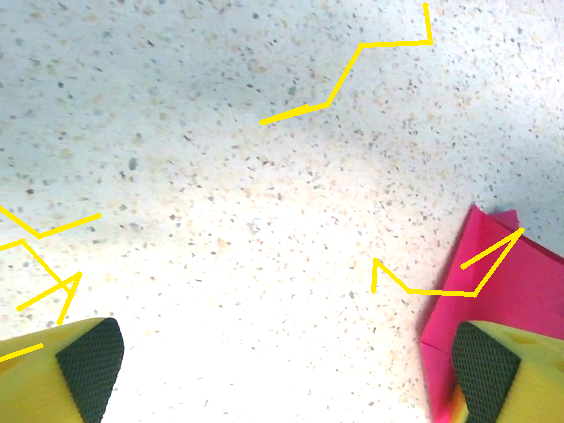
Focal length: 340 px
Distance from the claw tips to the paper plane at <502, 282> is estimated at 18.8 centimetres.
